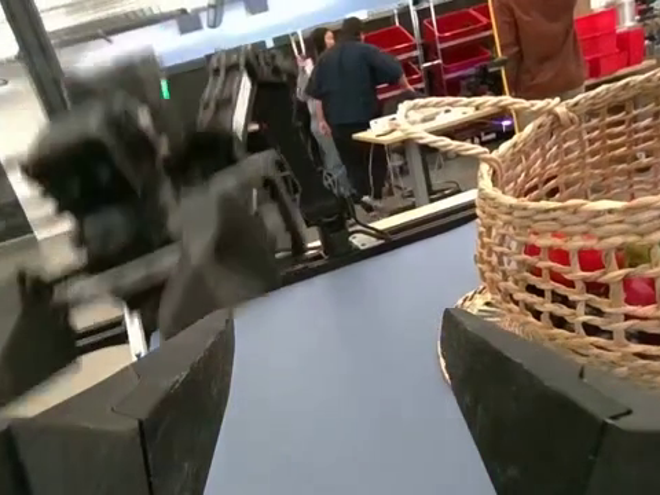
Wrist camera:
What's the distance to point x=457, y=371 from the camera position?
The camera is 9.8cm from point x=457, y=371.
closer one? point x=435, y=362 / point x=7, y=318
Pretty sure it's point x=7, y=318.
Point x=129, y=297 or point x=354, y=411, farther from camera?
That's point x=354, y=411.
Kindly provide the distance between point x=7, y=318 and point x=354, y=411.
approx 33.5cm
